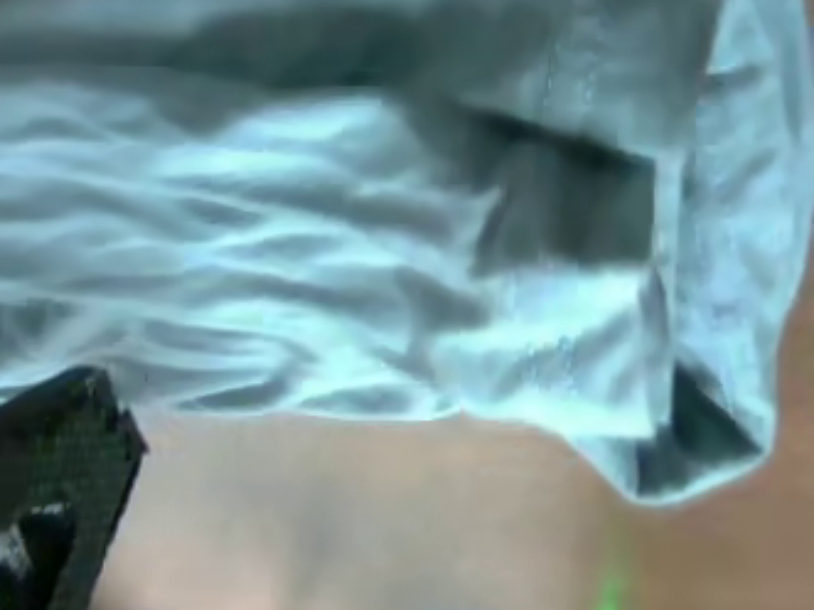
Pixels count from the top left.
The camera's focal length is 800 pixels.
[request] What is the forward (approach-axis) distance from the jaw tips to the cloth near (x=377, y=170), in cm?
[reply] 5.3
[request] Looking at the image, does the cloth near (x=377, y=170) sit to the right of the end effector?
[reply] No.
